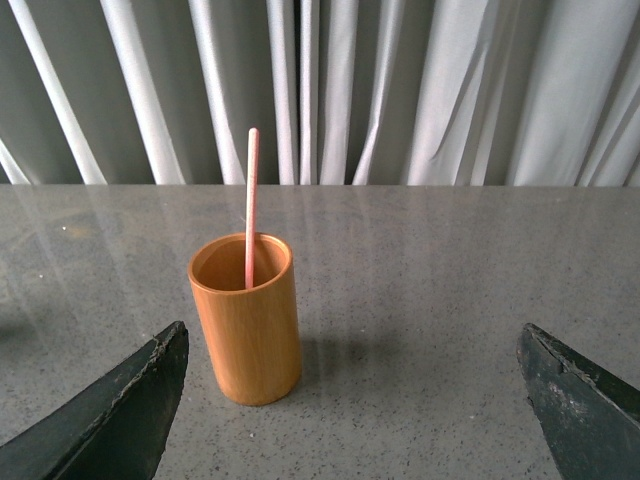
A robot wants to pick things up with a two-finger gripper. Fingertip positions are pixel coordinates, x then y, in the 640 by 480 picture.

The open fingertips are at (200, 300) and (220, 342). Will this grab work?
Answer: No

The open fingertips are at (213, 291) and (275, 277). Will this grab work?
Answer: No

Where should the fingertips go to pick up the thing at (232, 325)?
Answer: [[187, 293], [298, 275]]

